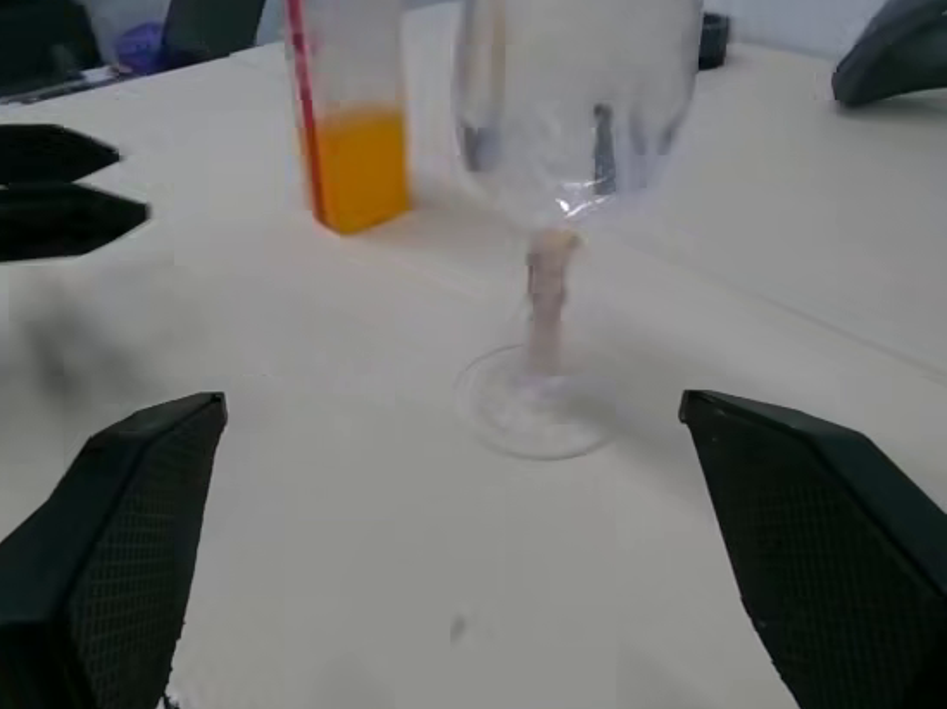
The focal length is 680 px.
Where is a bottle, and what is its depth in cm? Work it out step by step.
Location: (344, 19)
Opposite edges: (296, 85), (402, 81)
Span in pixels = sqrt((402 - 296)**2 + (85 - 81)**2) = 106 px
Actual span ~ 5.7 cm
Distance = focal length * actual span / span in pixels = 680 * 5.7 / 106 = 36.6 cm
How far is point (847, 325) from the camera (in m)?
0.301
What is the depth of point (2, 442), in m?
0.271
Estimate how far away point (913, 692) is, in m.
0.060
